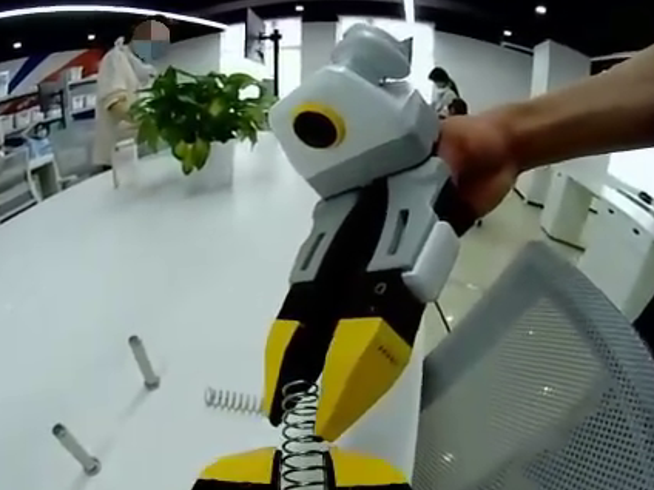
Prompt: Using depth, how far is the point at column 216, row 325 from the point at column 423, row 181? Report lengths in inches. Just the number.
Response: 11.1

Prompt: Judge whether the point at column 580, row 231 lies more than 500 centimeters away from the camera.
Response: no

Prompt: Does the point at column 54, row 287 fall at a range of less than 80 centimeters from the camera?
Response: yes

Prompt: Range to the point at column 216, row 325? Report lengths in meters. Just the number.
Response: 0.340

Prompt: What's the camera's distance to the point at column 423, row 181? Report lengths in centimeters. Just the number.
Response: 14.7

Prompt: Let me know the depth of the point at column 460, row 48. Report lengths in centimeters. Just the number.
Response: 440.1

